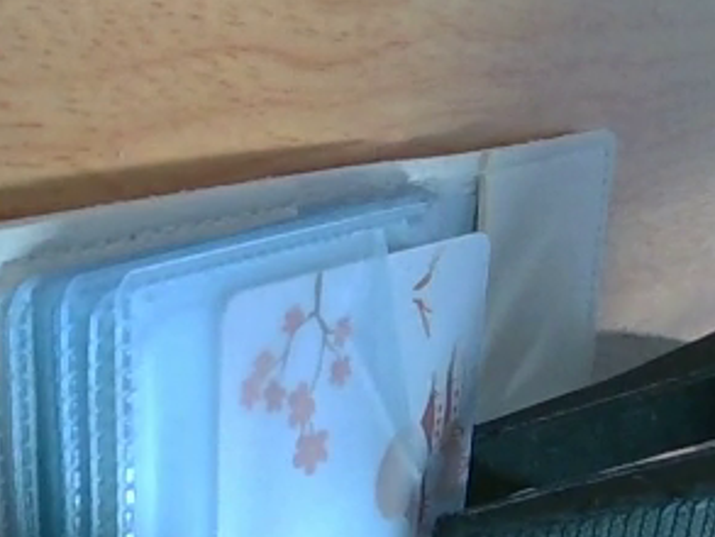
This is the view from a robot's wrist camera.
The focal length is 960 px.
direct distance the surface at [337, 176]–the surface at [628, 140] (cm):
11
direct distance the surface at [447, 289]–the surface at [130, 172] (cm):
5
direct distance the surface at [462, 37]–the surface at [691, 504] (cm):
7
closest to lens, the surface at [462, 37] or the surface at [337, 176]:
surface at [337, 176]
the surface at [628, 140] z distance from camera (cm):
21
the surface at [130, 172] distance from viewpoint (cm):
9
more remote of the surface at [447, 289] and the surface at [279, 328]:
surface at [447, 289]
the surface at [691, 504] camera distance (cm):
12
